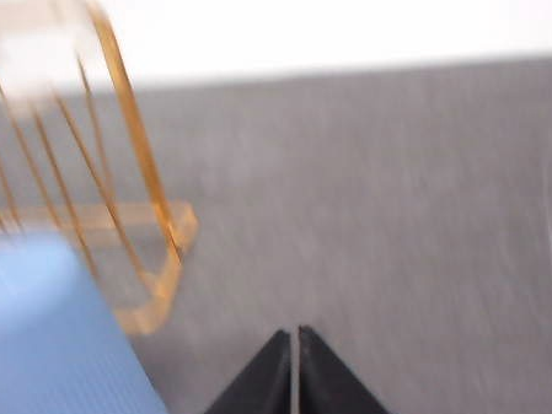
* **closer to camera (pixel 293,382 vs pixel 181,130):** pixel 293,382
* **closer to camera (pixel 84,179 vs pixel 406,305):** pixel 406,305
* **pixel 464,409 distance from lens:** 26.4 cm
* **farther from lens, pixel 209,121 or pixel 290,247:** pixel 209,121
